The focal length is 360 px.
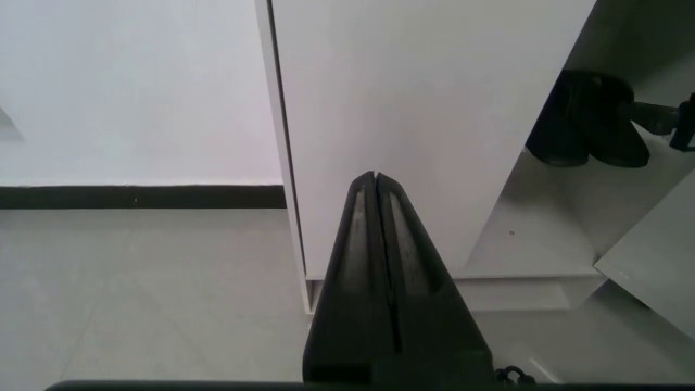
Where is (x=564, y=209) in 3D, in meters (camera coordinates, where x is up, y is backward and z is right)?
(-0.015, -0.580, 0.363)

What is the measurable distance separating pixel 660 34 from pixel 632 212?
0.740 ft

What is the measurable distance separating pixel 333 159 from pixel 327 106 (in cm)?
5.6

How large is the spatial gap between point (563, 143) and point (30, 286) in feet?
2.86

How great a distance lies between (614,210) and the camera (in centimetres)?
49.6

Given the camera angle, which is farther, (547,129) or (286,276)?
(286,276)

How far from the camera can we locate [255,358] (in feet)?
1.83

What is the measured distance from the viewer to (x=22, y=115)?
572 millimetres

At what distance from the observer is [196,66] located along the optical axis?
1.697 feet

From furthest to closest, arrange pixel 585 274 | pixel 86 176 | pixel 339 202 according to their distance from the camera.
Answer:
1. pixel 86 176
2. pixel 585 274
3. pixel 339 202

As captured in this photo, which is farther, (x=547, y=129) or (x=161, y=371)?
(x=161, y=371)

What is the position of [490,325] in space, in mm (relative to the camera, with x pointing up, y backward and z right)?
(-216, -605, 250)

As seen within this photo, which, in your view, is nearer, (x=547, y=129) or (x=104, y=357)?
(x=547, y=129)

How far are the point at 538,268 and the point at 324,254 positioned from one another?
331 mm

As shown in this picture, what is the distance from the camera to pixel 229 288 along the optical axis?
0.62m

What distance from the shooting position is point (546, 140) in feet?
1.33

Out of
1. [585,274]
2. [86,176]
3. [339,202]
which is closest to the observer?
[339,202]

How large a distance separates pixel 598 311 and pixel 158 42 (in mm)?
841

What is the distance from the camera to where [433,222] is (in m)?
0.41

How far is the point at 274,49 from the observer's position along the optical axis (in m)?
0.25

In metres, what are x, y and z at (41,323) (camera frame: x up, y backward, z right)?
(-0.208, -0.588, -0.513)

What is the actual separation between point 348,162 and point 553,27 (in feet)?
0.62

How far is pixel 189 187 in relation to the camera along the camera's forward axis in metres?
0.67
